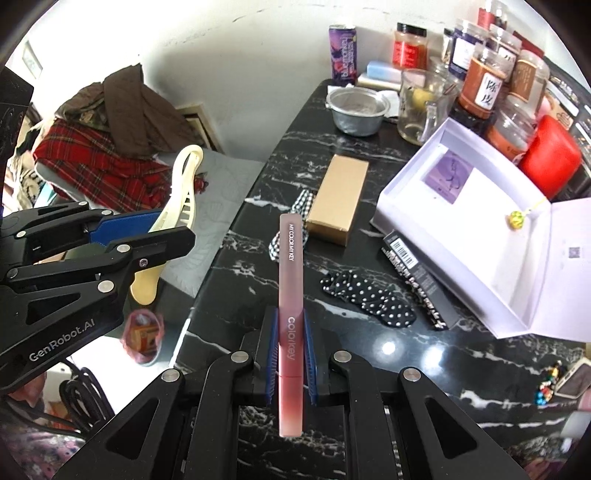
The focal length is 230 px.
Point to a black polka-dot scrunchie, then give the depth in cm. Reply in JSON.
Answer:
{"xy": [369, 295], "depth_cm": 22.3}

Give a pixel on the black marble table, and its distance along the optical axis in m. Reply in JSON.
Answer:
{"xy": [406, 352], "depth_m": 0.193}

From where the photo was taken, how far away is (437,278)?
0.21 meters

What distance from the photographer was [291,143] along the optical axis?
32.9 cm

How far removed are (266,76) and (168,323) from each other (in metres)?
0.98

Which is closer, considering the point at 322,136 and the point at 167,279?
the point at 322,136

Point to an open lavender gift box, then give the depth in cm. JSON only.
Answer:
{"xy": [462, 229], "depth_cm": 22.8}

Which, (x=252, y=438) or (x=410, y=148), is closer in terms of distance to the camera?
(x=252, y=438)

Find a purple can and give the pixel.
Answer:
(344, 55)

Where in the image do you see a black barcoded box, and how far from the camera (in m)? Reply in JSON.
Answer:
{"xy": [417, 277], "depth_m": 0.197}

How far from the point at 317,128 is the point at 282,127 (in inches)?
14.15

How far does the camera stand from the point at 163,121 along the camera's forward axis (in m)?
0.58

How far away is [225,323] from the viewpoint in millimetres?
235

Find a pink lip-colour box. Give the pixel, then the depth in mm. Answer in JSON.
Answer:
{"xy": [291, 314], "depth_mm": 113}

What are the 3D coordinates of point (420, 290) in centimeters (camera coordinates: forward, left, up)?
(19.6, -12.7, -3.8)

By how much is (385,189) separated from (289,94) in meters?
0.49

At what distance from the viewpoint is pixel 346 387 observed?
65 mm

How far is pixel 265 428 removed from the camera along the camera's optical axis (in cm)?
18.3

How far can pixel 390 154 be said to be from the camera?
0.29 meters

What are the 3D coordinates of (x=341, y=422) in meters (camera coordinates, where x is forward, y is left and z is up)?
(0.176, -0.050, -0.169)

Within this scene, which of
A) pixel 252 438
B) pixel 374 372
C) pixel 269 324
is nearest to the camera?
pixel 374 372

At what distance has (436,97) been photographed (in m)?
0.20

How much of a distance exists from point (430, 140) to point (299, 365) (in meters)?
0.30
